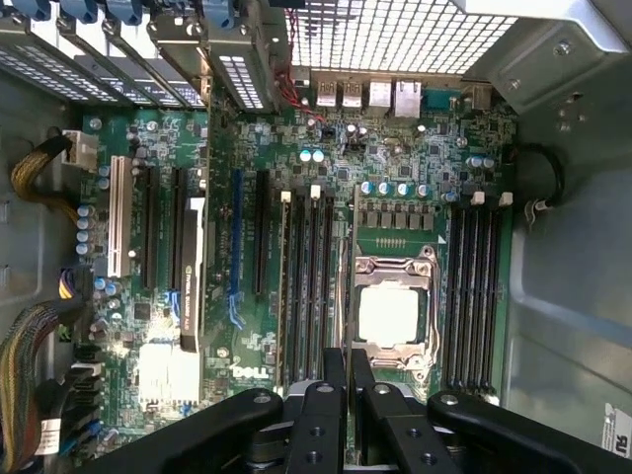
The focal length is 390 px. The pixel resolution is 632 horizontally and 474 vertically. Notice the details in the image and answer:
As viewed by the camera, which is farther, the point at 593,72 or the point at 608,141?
the point at 608,141

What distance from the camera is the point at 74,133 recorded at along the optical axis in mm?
262

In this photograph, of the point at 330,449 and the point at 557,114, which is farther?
the point at 557,114

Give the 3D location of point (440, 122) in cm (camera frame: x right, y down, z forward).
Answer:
(9.3, -8.8, 28.8)

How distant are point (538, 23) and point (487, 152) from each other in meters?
0.128

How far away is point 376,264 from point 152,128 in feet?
0.631

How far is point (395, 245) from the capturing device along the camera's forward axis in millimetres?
290

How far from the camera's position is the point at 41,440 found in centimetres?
23.9

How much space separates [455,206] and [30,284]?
0.971ft

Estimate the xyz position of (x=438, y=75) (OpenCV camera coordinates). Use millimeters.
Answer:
(80, -108, 250)

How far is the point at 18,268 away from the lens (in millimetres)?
240

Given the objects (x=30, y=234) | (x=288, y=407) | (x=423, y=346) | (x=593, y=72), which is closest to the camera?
(x=288, y=407)

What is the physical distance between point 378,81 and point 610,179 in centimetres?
14.6

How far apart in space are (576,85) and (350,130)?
135mm

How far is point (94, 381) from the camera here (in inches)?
11.23

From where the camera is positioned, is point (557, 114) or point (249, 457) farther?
point (557, 114)

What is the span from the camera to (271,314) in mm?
292

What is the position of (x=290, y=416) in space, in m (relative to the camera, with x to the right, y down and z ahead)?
(-0.006, 0.046, 0.102)

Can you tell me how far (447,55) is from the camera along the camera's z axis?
0.221 metres

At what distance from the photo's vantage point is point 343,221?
290mm

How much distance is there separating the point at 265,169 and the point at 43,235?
0.156 m

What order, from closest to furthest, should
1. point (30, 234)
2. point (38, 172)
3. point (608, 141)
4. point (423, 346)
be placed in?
point (608, 141), point (38, 172), point (30, 234), point (423, 346)

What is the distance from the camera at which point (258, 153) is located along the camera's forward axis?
0.288 metres
